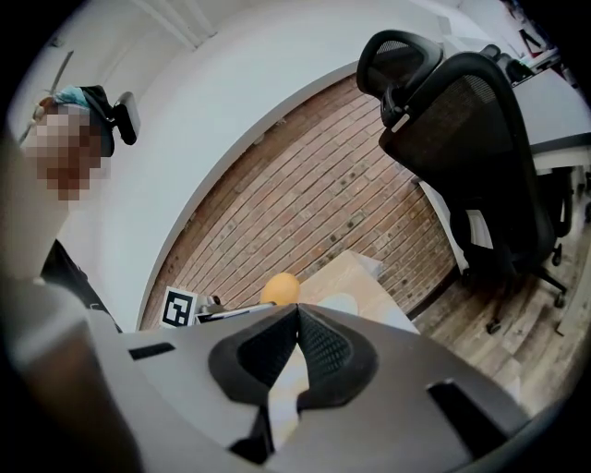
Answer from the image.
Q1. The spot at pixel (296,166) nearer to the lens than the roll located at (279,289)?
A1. no

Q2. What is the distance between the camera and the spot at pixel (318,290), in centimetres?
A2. 43.4 cm

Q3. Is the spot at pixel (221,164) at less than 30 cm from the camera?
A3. no

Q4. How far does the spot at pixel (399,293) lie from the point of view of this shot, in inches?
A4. 27.5 in

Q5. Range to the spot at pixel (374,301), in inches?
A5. 8.9 in

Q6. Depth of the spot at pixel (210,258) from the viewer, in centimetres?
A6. 81.4 cm

